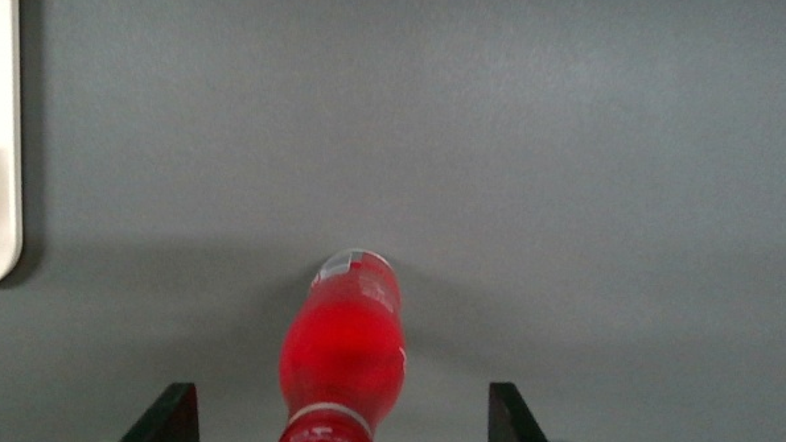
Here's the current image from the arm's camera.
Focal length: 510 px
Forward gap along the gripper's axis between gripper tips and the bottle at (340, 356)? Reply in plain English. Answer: The along-axis distance from the fingertips to the bottle at (340, 356) works out to 0.8 inches.
